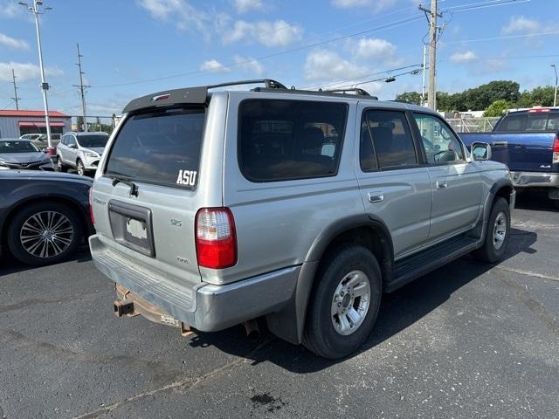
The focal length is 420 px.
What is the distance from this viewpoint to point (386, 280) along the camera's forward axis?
11.0 feet

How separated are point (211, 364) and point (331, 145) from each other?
180cm

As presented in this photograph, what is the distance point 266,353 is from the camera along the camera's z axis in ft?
10.4

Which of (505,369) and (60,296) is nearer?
(505,369)

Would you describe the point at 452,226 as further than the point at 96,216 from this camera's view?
Yes

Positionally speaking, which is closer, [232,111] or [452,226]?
[232,111]

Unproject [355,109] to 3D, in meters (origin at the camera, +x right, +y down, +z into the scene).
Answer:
(0.57, -0.76, 3.15)

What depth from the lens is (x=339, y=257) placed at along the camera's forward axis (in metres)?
2.86

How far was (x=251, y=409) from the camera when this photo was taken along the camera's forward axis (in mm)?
2545

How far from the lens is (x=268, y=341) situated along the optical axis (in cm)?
335

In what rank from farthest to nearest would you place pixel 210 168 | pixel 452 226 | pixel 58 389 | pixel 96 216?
pixel 452 226
pixel 96 216
pixel 58 389
pixel 210 168

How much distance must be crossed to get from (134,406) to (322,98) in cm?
238

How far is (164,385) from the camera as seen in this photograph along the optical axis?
2781 millimetres

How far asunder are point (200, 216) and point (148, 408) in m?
1.27

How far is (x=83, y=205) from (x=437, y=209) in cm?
420

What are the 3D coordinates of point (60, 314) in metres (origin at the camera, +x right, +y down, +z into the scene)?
(-2.01, 0.97, 3.82)

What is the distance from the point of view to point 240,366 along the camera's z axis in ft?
9.86

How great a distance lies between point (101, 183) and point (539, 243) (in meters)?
5.92

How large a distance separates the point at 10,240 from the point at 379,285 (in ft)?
13.8

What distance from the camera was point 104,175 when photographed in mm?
3389

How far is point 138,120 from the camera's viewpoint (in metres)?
3.22

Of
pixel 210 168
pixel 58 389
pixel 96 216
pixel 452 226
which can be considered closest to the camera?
pixel 210 168

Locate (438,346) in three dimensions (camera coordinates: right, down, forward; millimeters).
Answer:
(1240, 1071, 3242)
